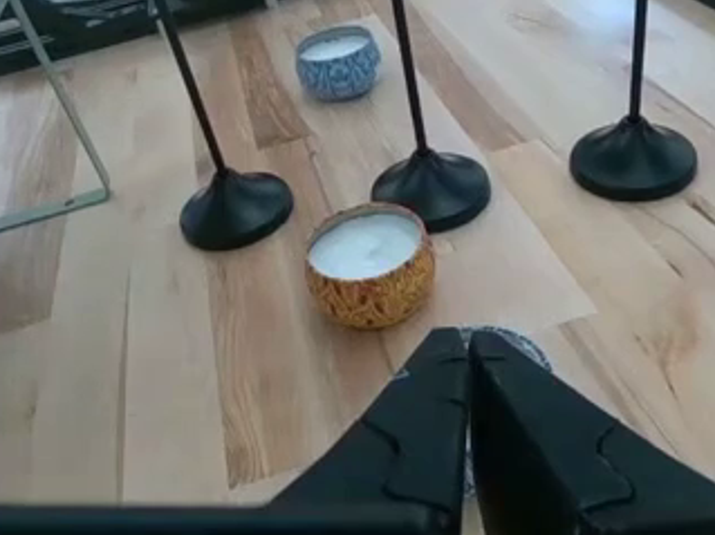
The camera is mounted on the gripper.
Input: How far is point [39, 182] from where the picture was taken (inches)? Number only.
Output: 20.7
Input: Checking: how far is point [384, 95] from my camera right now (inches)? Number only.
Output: 20.4
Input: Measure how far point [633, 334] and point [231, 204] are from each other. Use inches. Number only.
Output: 9.2
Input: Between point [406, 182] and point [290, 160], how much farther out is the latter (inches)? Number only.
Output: 2.9
